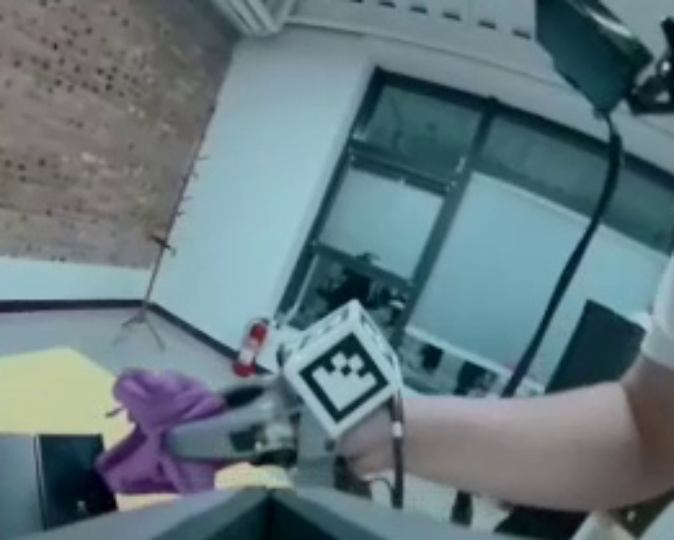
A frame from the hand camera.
- Which one's further back, the surface at (241,262) or the surface at (331,365)?
= surface at (241,262)
- Which one's further back, the surface at (169,347) or the surface at (58,280)?
= surface at (169,347)
- Which one's further back, the surface at (259,244) or the surface at (96,122)?
= surface at (259,244)
- Checking: how far is the surface at (156,71) from my camera right now? Give it in meters. Number only.
= 2.28
